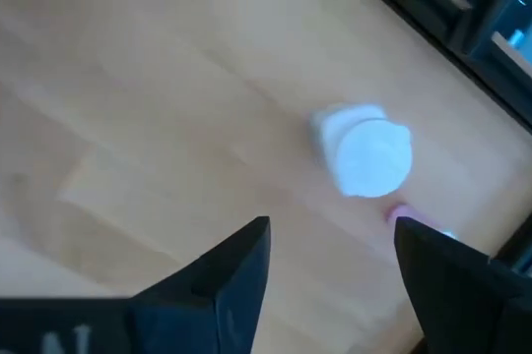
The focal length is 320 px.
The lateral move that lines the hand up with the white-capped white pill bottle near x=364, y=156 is 2 cm right.
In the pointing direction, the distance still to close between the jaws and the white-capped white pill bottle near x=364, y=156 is 5 cm.
